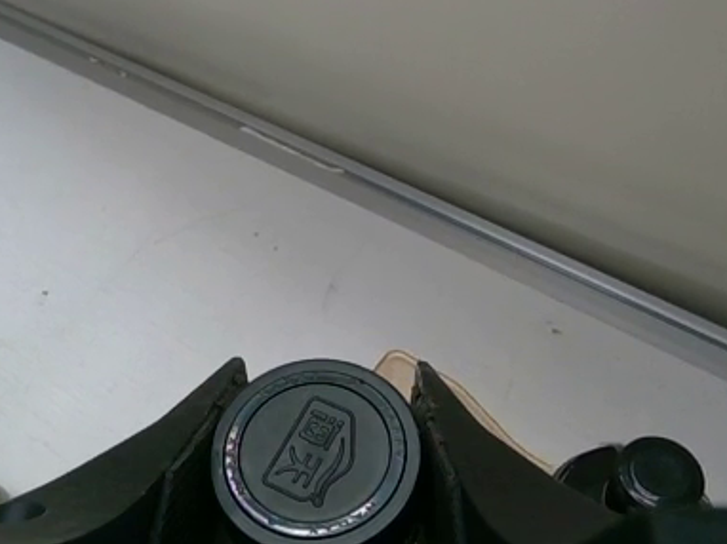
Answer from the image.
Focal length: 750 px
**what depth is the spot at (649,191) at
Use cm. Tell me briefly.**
The spot at (649,191) is at a depth of 42.5 centimeters.

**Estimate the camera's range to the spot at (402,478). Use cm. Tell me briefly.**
The depth of the spot at (402,478) is 10.3 centimeters.

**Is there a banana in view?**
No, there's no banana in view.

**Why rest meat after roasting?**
So it keeps more of its juices

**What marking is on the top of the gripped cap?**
It has a raised emblem with Chinese-style characters inside an outlined shape.

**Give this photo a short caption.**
Gripper holding a dark-capped container

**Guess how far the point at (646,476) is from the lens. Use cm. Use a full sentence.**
Relative to the camera, the point at (646,476) sits at a depth of 21.5 centimeters.

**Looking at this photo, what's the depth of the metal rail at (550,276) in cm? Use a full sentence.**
The metal rail at (550,276) appears at a camera distance of 46.8 centimeters.

